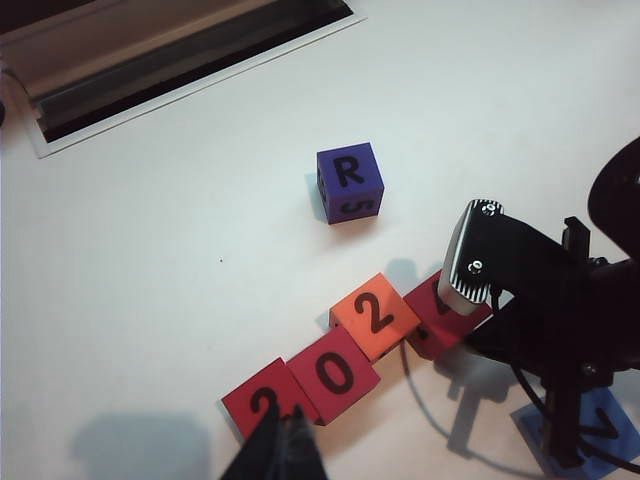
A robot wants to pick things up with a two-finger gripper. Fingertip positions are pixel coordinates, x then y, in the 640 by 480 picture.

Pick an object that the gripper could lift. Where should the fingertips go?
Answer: [[310, 195], [384, 180]]

